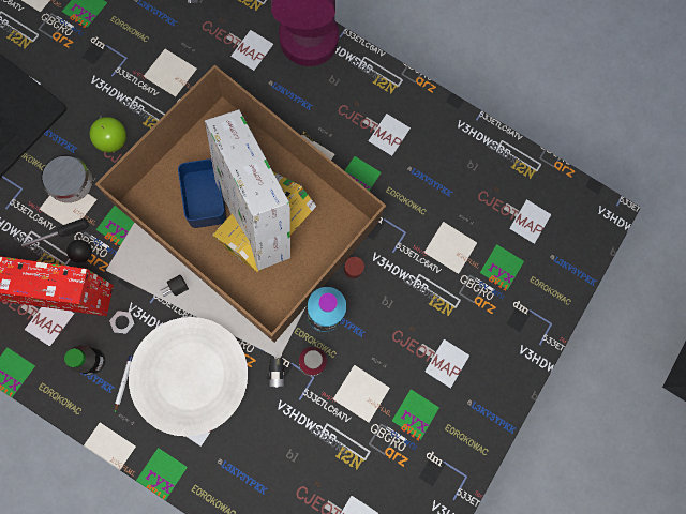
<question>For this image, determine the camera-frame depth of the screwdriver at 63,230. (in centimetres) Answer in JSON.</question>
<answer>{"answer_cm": 121.8}</answer>
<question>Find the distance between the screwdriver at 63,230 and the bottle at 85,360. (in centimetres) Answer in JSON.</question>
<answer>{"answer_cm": 26.1}</answer>
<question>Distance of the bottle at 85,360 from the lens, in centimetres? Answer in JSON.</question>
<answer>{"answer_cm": 110.5}</answer>
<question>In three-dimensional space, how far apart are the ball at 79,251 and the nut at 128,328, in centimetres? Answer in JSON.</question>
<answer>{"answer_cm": 16.3}</answer>
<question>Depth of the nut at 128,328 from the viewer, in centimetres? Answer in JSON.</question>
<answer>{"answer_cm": 118.7}</answer>
